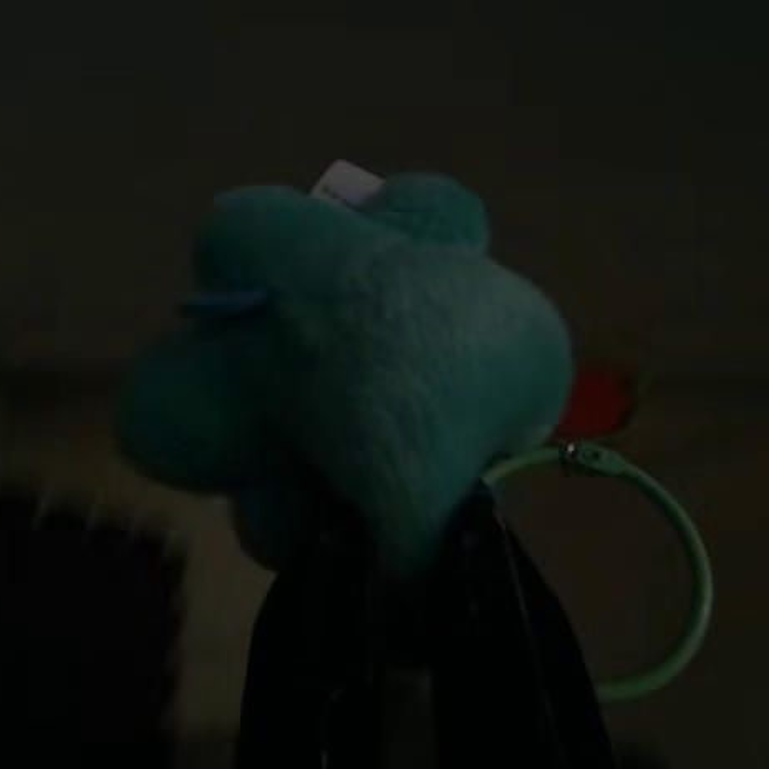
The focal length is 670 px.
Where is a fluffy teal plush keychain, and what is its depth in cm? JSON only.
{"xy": [358, 360], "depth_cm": 8.6}
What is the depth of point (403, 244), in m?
0.10
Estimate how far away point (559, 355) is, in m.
0.10
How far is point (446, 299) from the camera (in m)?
0.09
